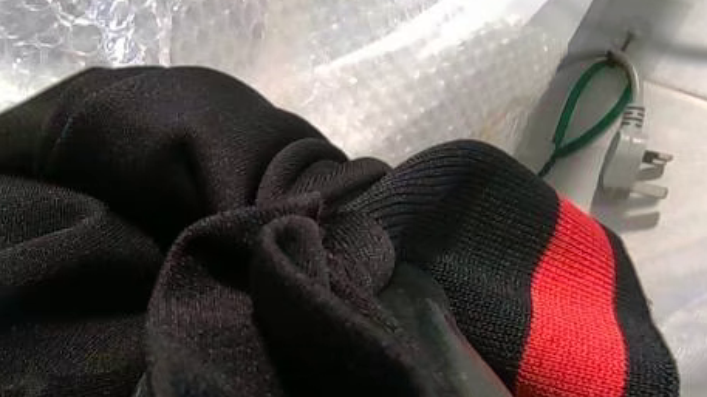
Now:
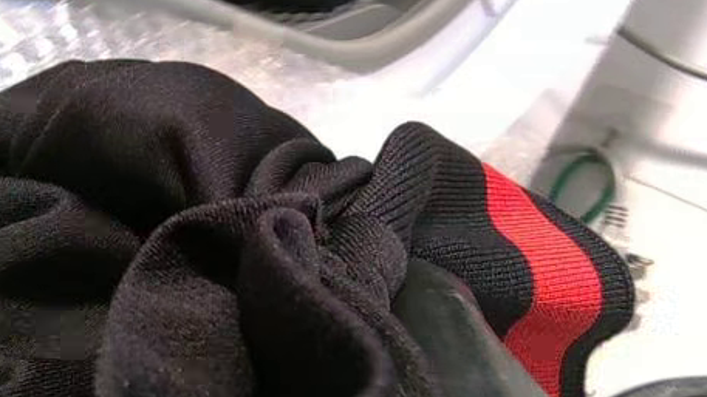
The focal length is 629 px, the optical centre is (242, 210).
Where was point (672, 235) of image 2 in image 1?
[690, 134]
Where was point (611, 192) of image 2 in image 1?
[629, 94]
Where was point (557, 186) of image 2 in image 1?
[575, 93]
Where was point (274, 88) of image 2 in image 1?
out of view
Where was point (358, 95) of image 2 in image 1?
out of view
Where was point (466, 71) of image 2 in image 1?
out of view
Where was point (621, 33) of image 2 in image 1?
out of view
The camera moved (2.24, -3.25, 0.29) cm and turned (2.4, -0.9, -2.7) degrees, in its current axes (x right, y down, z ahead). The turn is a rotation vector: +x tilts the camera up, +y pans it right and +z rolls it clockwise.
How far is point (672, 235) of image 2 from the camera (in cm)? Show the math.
In image 1: (690, 134)
Lens distortion: small
Corrected for the turn = (690, 134) rotated by (-2.4, 0.9, 2.7) degrees = (706, 181)
Parallax in y = 181 - 235 = -54 px
Pixels from centre = 181 - 210 = -29 px
Depth = (focal length * move down - pixels from centre * move ahead) / parallax = (629 * (-3.25) - (-29) * 0.29) / (-54) = (-2044.25 - (-8.41)) / (-54) = -2035.84 / (-54) = 37.7 cm
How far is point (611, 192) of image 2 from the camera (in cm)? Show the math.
In image 1: (629, 94)
Lens distortion: small
Corrected for the turn = (629, 94) rotated by (-2.4, 0.9, 2.7) degrees = (645, 139)
Parallax in y = 139 - 192 = -53 px
Pixels from centre = 139 - 210 = -71 px
Depth = (focal length * move down - pixels from centre * move ahead) / parallax = (629 * (-3.25) - (-71) * 0.29) / (-53) = (-2044.25 - (-20.59)) / (-53) = -2023.66 / (-53) = 38.2 cm
